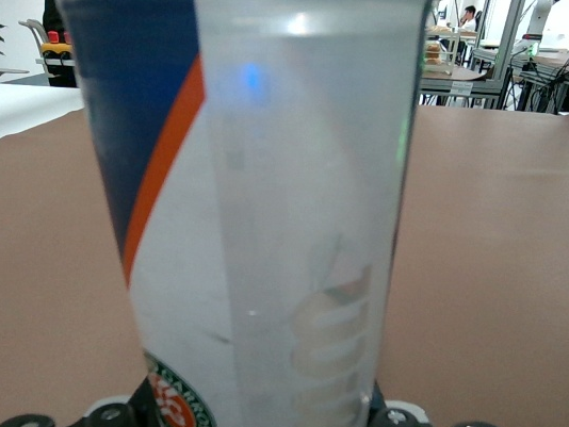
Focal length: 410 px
Report the depth value at the can seen at (266,209). Answer in m.
0.079
How far apart, point to point, are the spot at pixel (234,144) and the can seen at (266,209)? Answer in m.
0.013
Does the spot at pixel (264,265) appear closer to the camera than the spot at pixel (97,294) in this picture?
Yes.
Pick the nearer of the spot at pixel (2,410) and the spot at pixel (294,318).
spot at pixel (294,318)
